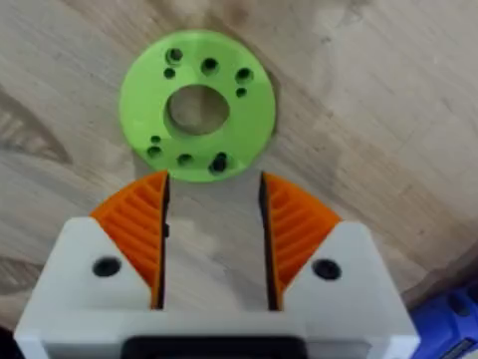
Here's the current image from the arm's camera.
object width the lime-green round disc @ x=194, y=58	9.0 cm
